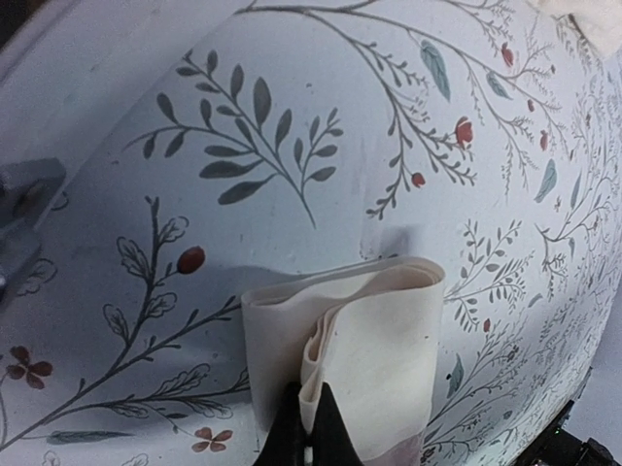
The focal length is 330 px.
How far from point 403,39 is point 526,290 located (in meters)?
0.161

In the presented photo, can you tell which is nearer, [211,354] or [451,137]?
[211,354]

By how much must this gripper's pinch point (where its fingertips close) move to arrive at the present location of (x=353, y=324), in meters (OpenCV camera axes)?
(0.014, -0.022, 0.005)

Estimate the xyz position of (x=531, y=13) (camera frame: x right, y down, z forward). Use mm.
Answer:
(119, -115, 123)

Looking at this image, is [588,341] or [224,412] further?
[588,341]

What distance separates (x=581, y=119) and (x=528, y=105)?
9.7cm

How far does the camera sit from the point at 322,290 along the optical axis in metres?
0.092

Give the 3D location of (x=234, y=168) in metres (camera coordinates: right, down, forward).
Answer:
(-0.018, -0.015, 0.078)

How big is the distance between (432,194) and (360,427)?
0.296ft

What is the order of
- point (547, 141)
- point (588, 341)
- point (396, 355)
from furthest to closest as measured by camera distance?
1. point (588, 341)
2. point (547, 141)
3. point (396, 355)

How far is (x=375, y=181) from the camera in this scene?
9.8cm

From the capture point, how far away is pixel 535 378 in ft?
0.757

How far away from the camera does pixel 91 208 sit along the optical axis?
0.212ft

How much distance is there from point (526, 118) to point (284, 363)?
0.153m

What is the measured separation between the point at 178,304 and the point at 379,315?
61 mm

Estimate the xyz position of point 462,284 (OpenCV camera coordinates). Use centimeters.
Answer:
(6.7, 2.4, 13.2)

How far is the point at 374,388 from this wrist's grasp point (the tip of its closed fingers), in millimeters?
27

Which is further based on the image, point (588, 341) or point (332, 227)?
point (588, 341)

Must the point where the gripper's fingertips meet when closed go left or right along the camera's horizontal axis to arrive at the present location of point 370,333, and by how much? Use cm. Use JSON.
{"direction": "right", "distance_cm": 2.0}

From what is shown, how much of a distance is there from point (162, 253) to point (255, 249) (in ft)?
0.078

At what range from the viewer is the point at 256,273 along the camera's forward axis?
0.087m

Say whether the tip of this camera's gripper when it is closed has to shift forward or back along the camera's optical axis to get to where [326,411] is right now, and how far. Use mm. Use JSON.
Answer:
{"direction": "back", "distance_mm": 19}

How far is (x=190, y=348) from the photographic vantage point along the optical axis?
8.3 centimetres

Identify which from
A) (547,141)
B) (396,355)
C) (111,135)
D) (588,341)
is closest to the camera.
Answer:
(111,135)

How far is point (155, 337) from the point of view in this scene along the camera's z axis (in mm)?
78

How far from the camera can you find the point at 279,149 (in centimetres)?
8.2

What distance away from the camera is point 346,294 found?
0.096 m
